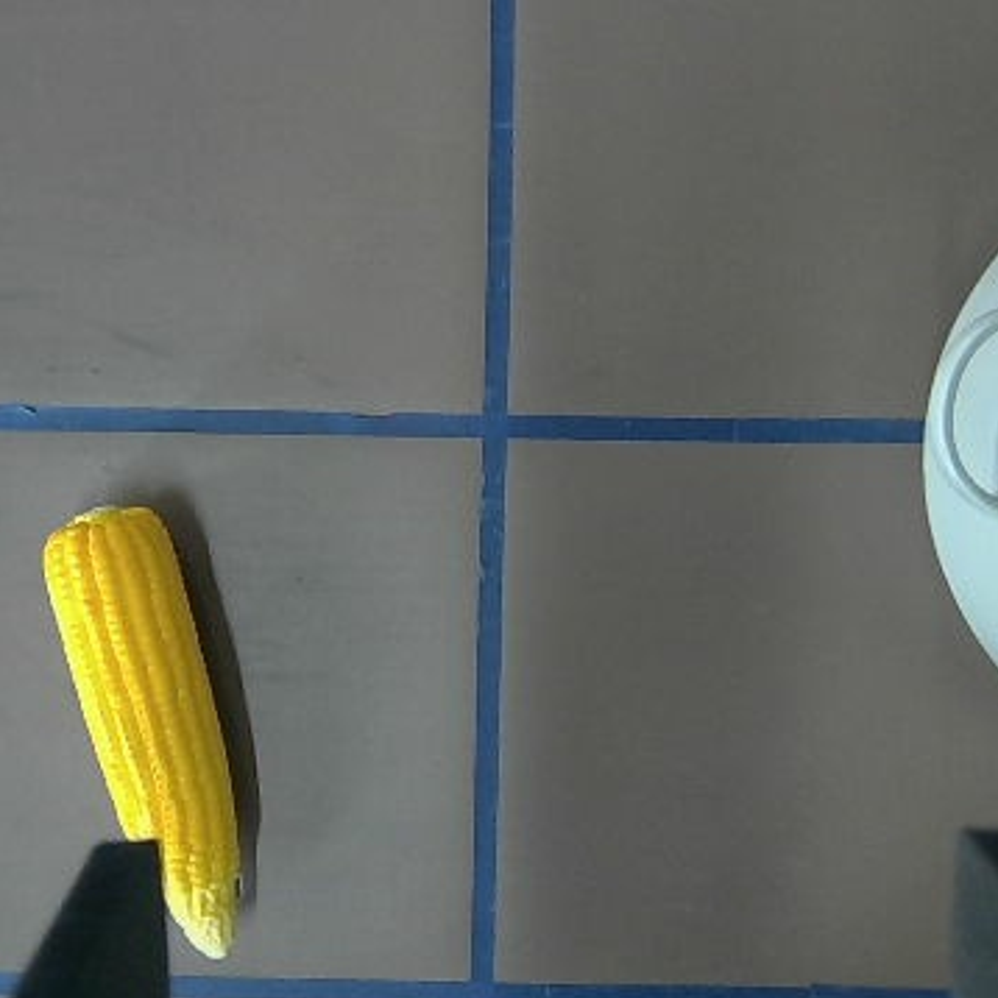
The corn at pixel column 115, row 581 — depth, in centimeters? 48.7cm
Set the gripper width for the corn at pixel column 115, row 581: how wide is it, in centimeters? 4.7cm
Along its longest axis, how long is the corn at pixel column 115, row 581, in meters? 0.184m
